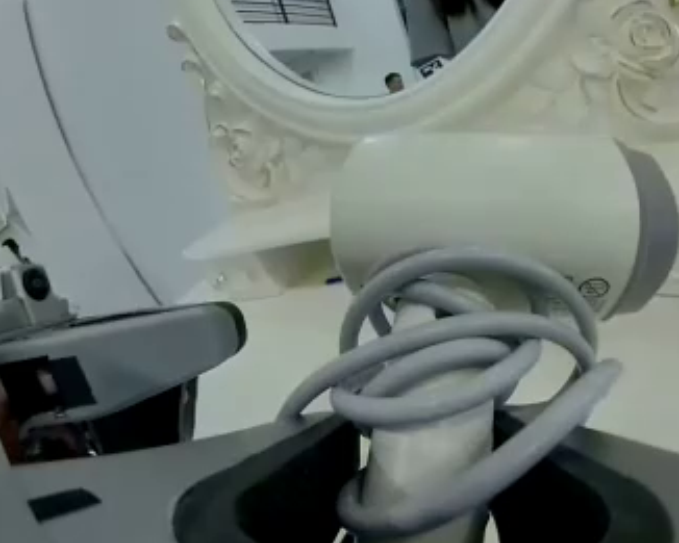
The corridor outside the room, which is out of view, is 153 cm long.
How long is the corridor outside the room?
The corridor outside the room is 153 cm long.
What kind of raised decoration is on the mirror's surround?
Carved flowers and scrolls
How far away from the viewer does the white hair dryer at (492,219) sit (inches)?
3.5
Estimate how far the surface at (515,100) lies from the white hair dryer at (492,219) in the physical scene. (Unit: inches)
9.3
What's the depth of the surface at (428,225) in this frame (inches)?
3.7
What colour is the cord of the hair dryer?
The hair dryer's cord is grey.
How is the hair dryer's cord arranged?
Wrapped loosely around the handle
